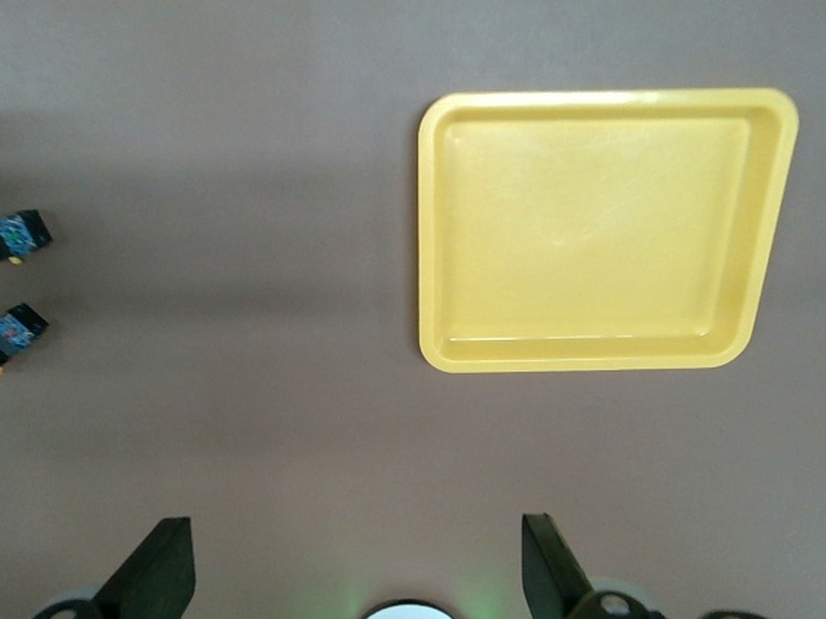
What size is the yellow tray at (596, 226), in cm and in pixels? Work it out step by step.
Physical size ≈ 33.6 cm
Edges: (419, 234), (775, 227)
Apparent size = √((775 − 419)² + (234 − 227)²) = 356 px
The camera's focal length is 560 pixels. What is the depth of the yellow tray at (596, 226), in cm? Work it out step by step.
Distance from the camera = focal length × physical size / apparent size = 560 × 33.6 / 356 = 52.9 cm
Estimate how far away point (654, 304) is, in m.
0.57
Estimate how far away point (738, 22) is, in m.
0.48
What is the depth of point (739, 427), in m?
0.62
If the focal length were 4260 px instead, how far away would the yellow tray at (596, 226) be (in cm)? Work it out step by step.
Distance from the camera = focal length × physical size / apparent size = 4260 × 33.6 / 356 = 402.1 cm
